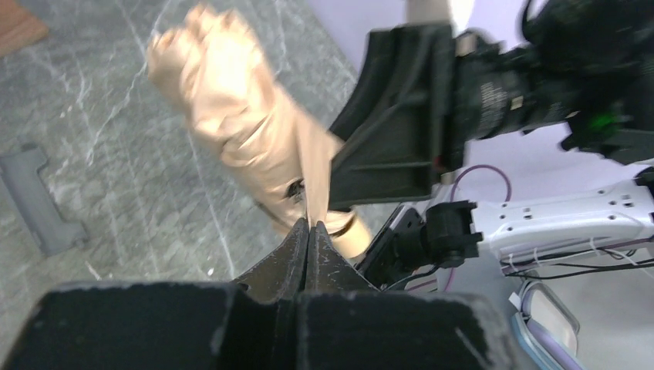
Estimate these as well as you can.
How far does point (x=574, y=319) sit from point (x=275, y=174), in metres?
Approx. 0.880m
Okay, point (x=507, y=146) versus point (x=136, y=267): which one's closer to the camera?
Point (x=136, y=267)
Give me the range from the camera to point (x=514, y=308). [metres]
Approx. 0.725m
